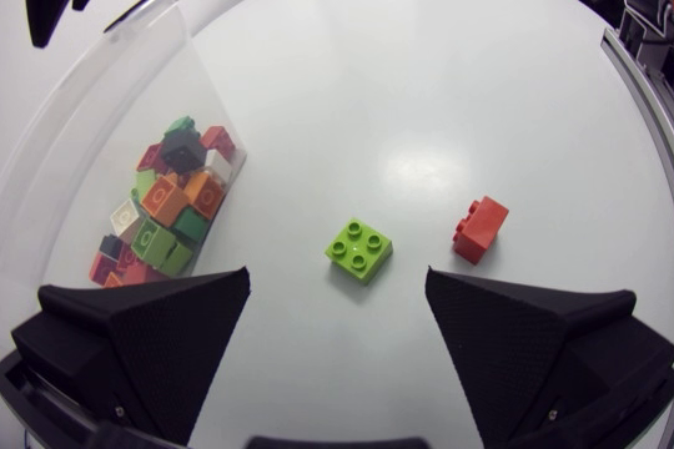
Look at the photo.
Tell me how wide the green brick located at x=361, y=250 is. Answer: About 34 mm, judging by the image.
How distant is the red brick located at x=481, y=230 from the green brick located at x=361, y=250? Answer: They're about 75 mm apart.
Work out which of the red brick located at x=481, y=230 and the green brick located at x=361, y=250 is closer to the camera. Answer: Looks like the red brick.
